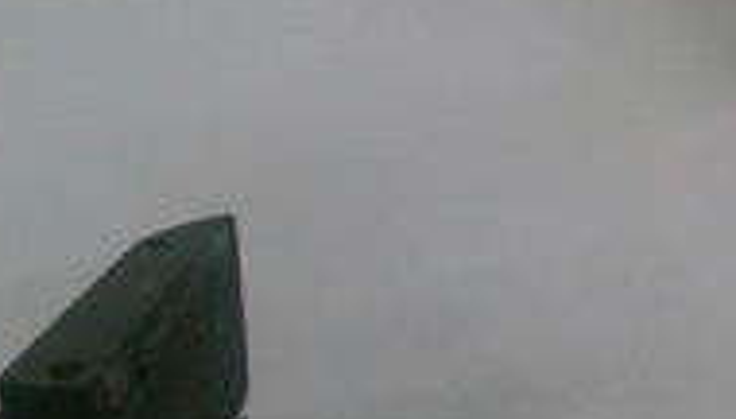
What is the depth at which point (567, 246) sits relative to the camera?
0.527ft

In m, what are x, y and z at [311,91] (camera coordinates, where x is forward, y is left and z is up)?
(0.181, 0.011, 0.025)

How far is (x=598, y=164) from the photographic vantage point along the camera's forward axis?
17.3cm

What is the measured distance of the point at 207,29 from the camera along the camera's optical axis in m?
0.19

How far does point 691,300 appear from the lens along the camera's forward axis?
0.507ft

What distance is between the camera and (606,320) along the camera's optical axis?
0.15 meters

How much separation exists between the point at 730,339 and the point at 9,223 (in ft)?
0.44

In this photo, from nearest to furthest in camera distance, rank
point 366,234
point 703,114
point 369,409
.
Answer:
1. point 369,409
2. point 366,234
3. point 703,114

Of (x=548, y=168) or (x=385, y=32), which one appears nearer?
(x=548, y=168)

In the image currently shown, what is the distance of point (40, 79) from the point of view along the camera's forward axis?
18.0cm

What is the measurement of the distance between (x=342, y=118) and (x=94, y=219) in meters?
0.05

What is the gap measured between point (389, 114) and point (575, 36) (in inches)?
2.00

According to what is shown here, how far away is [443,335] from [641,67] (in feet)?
0.28

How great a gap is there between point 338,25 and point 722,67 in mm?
89

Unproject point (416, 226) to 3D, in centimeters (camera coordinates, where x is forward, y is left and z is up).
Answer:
(16.2, -1.0, -0.4)

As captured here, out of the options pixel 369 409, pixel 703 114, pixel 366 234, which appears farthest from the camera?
pixel 703 114

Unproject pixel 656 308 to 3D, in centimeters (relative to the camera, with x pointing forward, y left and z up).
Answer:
(15.3, -5.5, -1.9)

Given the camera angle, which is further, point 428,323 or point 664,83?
point 664,83

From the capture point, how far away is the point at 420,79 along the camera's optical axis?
184 mm

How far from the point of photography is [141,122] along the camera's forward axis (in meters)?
0.17

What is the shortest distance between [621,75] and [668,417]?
0.08m

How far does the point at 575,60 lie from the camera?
0.19 metres

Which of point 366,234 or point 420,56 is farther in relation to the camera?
point 420,56
